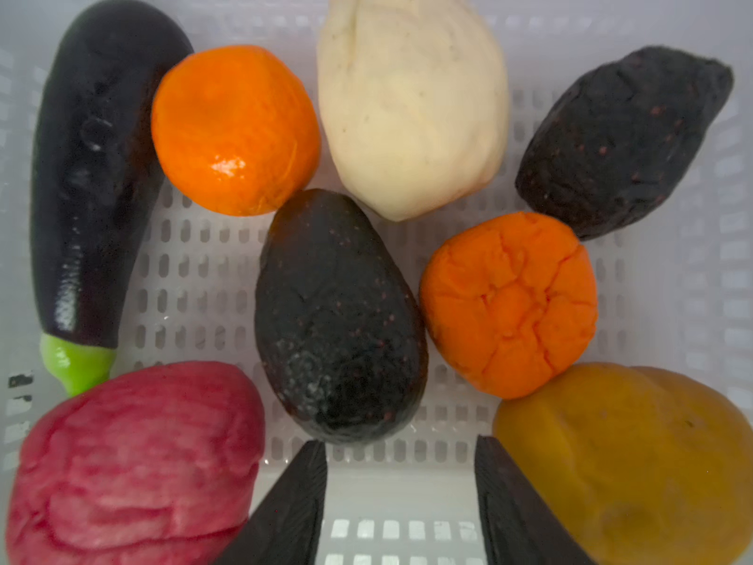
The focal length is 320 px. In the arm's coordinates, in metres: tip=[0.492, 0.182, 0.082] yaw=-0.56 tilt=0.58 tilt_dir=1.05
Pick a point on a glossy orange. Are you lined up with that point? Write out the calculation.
Glossy orange: at (235, 124)
Spot straight below the gripper: (395, 438)
Error right in the image ≈ -0.057 m
Error up in the image ≈ 0.101 m
Image right, in the arm's axes = (cos(yaw), sin(yaw)) = (cos(-0.56), sin(-0.56)) = (0.847, -0.531)
Image up, in the arm's axes = (-sin(yaw), cos(yaw)) = (0.531, 0.847)
Move = error right × image right + error up × image up = -0.057 × (0.847, -0.531) + 0.101 × (0.531, 0.847) = (0.005, 0.116) m
Goal = tip + move = (0.492, 0.182) + (0.005, 0.116) = (0.497, 0.298) m
Distance to move = √(0.005² + 0.116²) = 0.116 m
Lined up (within 0.02 m)? 0.116 ≥ 0.02, so no
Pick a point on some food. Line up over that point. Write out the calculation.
Food: at (414, 92)
Spot straight below the gripper: (395, 438)
Error right in the image ≈ 0.007 m
Error up in the image ≈ 0.102 m
Image right, in the arm's axes = (cos(yaw), sin(yaw)) = (cos(-0.56), sin(-0.56)) = (0.847, -0.531)
Image up, in the arm's axes = (-sin(yaw), cos(yaw)) = (0.531, 0.847)
Move = error right × image right + error up × image up = 0.007 × (0.847, -0.531) + 0.102 × (0.531, 0.847) = (0.060, 0.083) m
Goal = tip + move = (0.492, 0.182) + (0.060, 0.083) = (0.552, 0.265) m
Distance to move = √(0.060² + 0.083²) = 0.102 m
Lined up to begin with (within 0.02 m)? 0.102 ≥ 0.02, so no
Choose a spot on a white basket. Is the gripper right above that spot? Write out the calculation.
White basket: at (728, 277)
Spot straight below the gripper: (395, 438)
Error right in the image ≈ 0.163 m
Error up in the image ≈ 0.054 m
Image right, in the arm's axes = (cos(yaw), sin(yaw)) = (cos(-0.56), sin(-0.56)) = (0.847, -0.531)
Image up, in the arm's axes = (-sin(yaw), cos(yaw)) = (0.531, 0.847)
Move = error right × image right + error up × image up = 0.163 × (0.847, -0.531) + 0.054 × (0.531, 0.847) = (0.167, -0.041) m
Goal = tip + move = (0.492, 0.182) + (0.167, -0.041) = (0.659, 0.141) m
Distance to move = √(0.167² + (-0.041)²) = 0.172 m
Lined up (within 0.02 m)? 0.172 ≥ 0.02, so no
